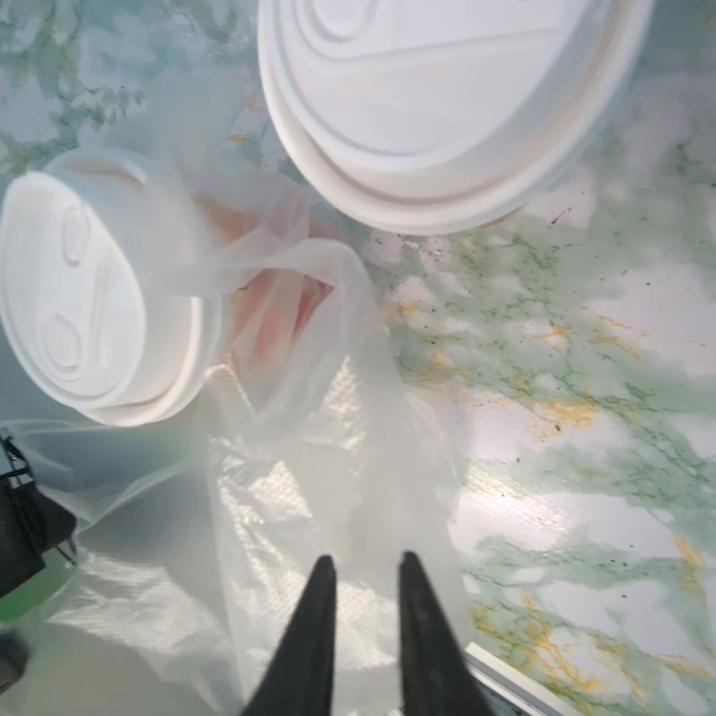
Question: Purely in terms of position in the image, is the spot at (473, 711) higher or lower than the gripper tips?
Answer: lower

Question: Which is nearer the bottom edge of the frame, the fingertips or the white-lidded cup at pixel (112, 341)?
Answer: the fingertips

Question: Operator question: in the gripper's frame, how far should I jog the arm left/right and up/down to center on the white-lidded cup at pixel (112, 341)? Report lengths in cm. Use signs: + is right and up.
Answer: -7.7, 3.5

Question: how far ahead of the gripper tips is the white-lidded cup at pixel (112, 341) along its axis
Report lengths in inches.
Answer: 1.9

